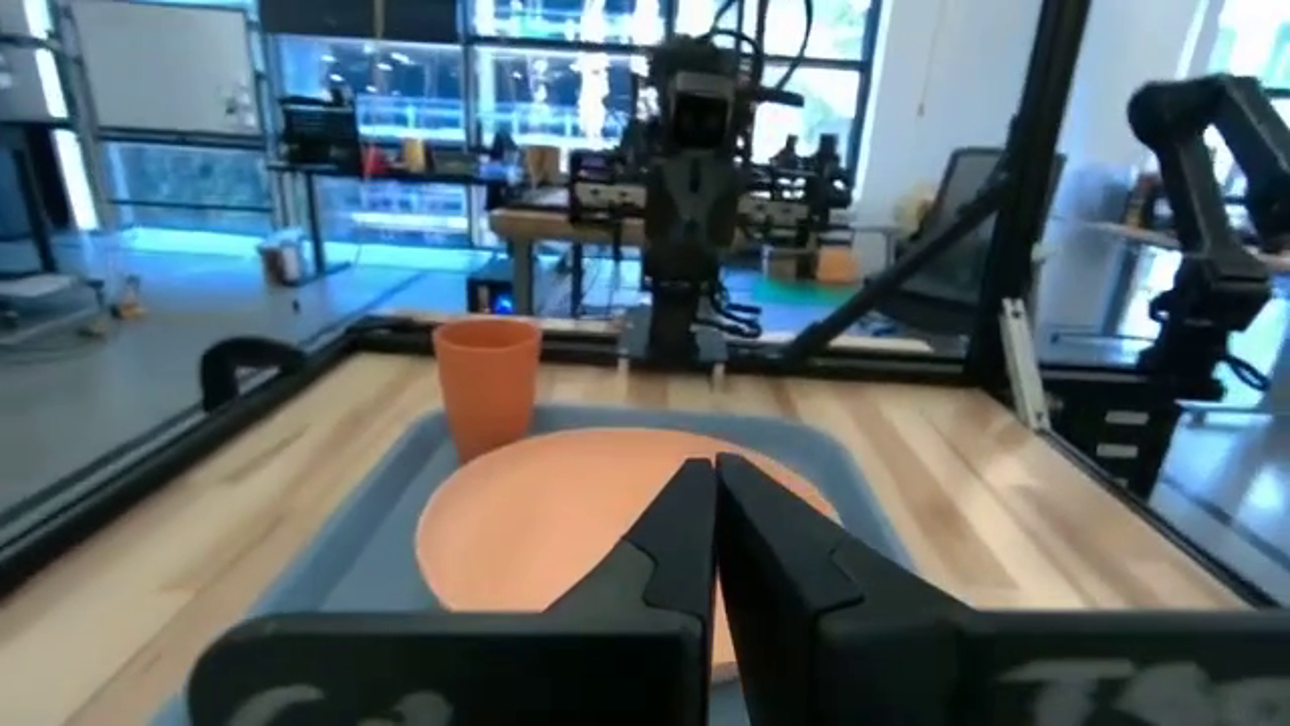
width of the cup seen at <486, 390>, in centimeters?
approx. 6.9 cm
